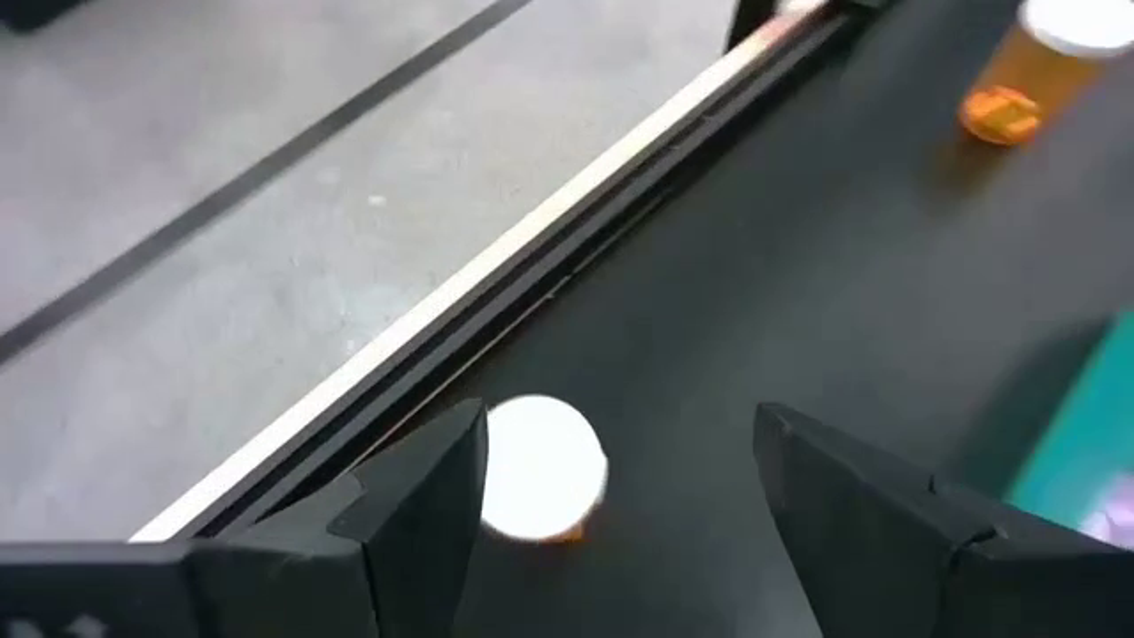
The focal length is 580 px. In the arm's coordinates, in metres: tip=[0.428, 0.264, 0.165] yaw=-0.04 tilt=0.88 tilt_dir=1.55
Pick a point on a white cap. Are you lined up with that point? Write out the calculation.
White cap: pixel (541, 470)
Going straight down, the gripper lands at: (607, 551)
Offset right in the image ≈ -0.023 m
Offset up in the image ≈ 0.015 m
Image right, in the arm's axes = (cos(yaw), sin(yaw)) = (cos(-0.04), sin(-0.04)) = (0.999, -0.040)
Image up, in the arm's axes = (-sin(yaw), cos(yaw)) = (0.040, 0.999)
Move = offset right · image right + offset up · image up = -0.023 · (0.999, -0.040) + 0.015 · (0.040, 0.999) = (-0.022, 0.016) m
Target = tip + move = (0.428, 0.264) + (-0.022, 0.016) = (0.406, 0.280) m
Distance to move = √((-0.022)² + 0.016²) = 0.027 m
Lined up (within 0.02 m)? 0.027 ≥ 0.02, so no
